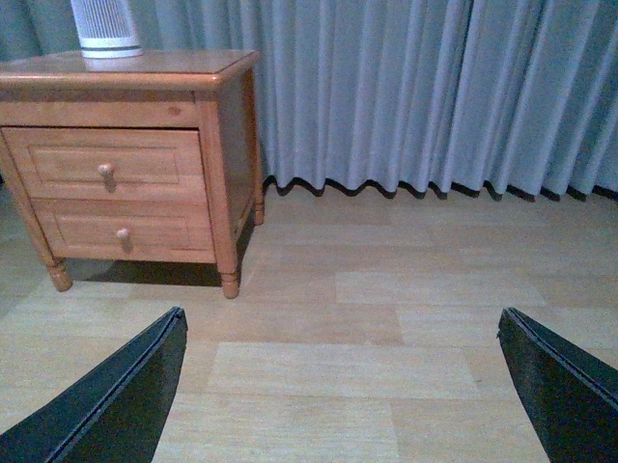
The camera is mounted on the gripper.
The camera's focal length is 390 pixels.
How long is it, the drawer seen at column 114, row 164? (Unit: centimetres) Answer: 35.4
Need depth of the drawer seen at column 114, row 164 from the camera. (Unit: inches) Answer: 28.2
